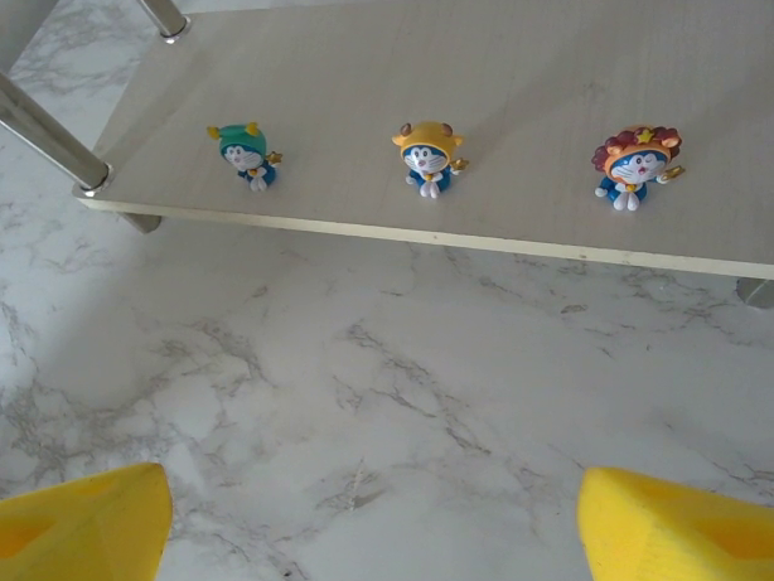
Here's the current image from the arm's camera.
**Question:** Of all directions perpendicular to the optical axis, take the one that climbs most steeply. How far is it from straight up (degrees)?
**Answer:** 63

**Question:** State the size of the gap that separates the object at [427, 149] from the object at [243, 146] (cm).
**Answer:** 8.5

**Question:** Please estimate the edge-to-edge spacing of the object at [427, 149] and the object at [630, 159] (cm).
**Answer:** 6.6

